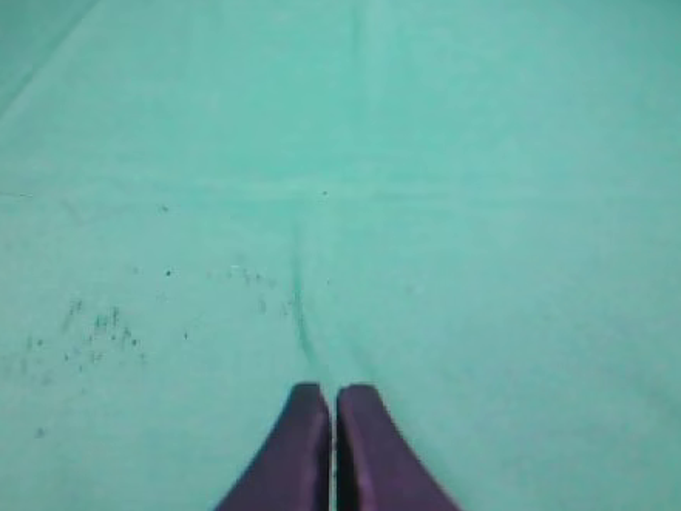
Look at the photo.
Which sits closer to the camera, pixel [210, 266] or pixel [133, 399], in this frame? pixel [133, 399]
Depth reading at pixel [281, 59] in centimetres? 52.4cm
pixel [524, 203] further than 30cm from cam yes
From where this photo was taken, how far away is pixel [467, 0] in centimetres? 57.4cm
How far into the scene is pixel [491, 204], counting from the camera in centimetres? 38.2cm
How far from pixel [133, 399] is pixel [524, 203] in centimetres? 20.8cm
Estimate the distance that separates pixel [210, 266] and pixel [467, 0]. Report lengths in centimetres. 33.2cm
